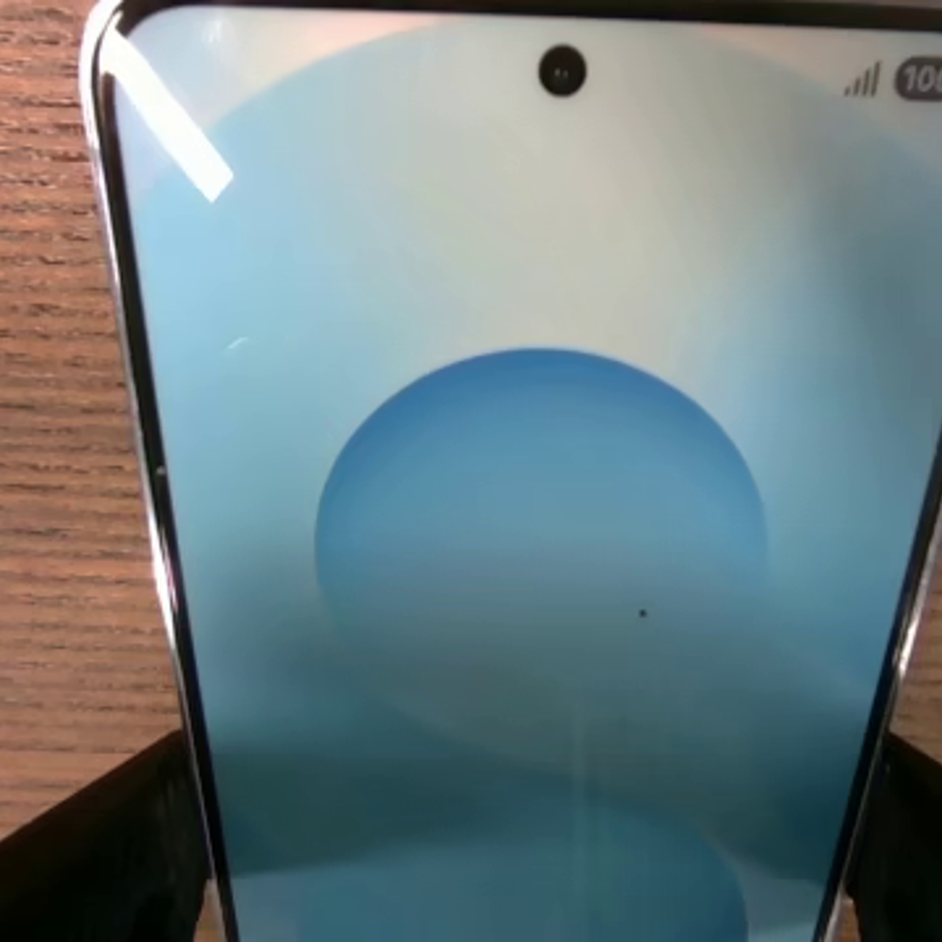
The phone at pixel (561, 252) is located 58 millimetres from the end effector's fingertips.
